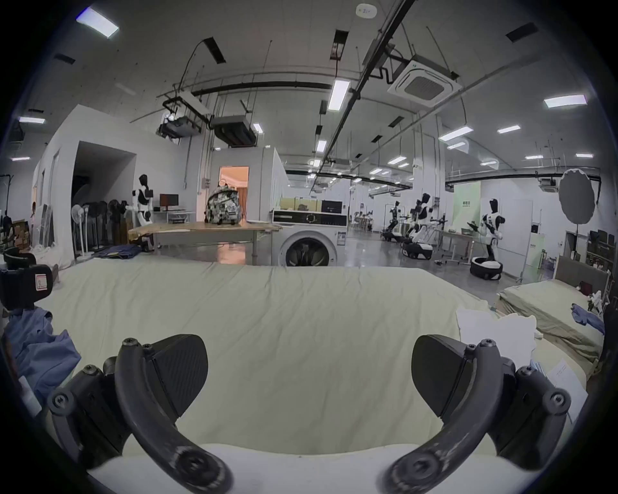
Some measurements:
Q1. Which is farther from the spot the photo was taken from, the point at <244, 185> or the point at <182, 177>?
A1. point at <244, 185>

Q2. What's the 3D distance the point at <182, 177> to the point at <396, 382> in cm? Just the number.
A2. 696

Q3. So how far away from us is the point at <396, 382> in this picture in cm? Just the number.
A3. 25

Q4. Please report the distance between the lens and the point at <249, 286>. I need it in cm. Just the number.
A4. 63

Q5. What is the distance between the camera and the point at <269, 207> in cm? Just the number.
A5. 622

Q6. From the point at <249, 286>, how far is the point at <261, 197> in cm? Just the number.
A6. 598

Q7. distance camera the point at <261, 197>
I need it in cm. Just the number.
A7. 612

